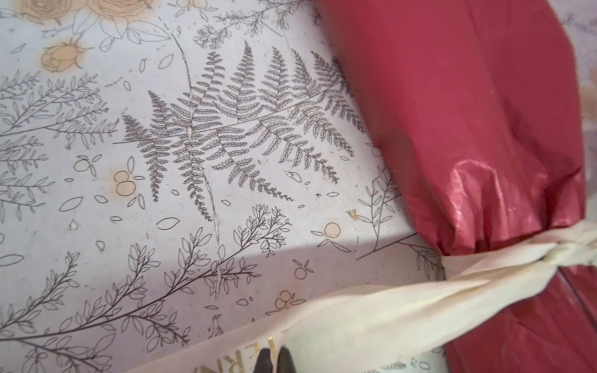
(1) Not the pixel distance, the real one: how far is the spot at <197, 306> from the bouquet at <449, 70>?
Solution: Approximately 15.5 cm.
(2) Not the pixel distance, the real one: how far is the spot at <326, 246> from the spot at <42, 110>?
Solution: Approximately 16.2 cm.
(3) Not the pixel distance, the real one: how far is the spot at <67, 50> from the spot at <288, 68>?
Solution: Approximately 12.7 cm.
